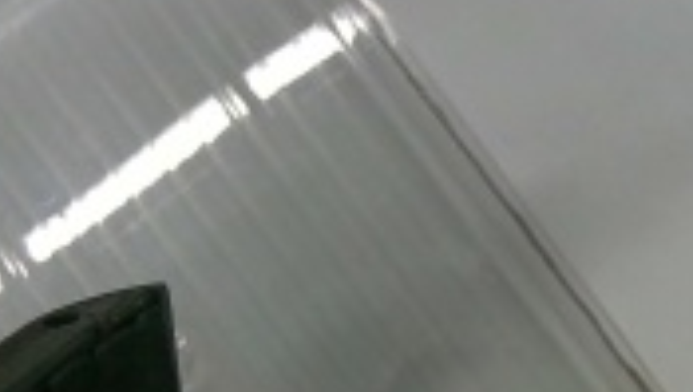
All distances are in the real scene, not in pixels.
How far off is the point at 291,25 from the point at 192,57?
0.078 ft

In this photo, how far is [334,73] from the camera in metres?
0.21

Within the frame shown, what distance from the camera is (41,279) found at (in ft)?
0.70

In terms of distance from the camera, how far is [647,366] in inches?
7.38

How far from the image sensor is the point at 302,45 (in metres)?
0.21

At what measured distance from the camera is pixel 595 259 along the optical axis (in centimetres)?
19.2

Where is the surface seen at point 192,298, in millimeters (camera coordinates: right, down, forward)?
(-34, 24, 207)

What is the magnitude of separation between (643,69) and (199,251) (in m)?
0.11

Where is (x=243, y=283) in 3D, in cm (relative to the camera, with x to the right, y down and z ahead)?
(-2.3, 2.0, 20.5)

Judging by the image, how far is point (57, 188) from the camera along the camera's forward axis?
0.21 meters

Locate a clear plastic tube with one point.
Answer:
[89, 73]

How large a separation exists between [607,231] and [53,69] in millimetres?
132

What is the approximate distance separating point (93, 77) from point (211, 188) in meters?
0.04

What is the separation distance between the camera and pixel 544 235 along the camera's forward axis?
0.638 ft

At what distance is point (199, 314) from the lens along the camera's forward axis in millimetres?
206
